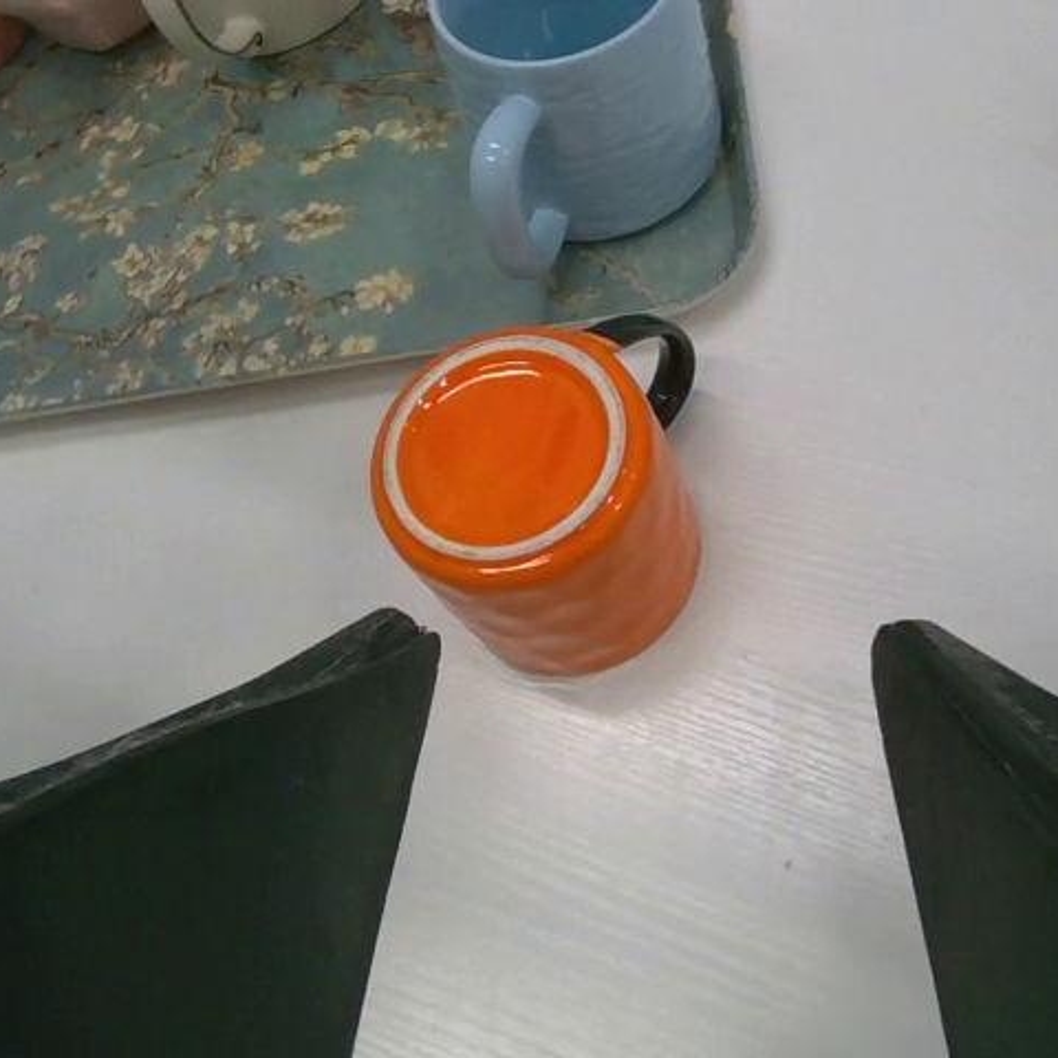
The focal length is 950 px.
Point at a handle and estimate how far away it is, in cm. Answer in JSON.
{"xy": [523, 232], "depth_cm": 32.8}
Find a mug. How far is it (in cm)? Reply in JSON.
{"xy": [583, 78], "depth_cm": 31.2}
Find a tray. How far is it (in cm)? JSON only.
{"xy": [128, 225], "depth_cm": 42.8}
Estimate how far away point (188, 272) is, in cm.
41.1
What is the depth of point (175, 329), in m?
0.400
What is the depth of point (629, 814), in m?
0.298
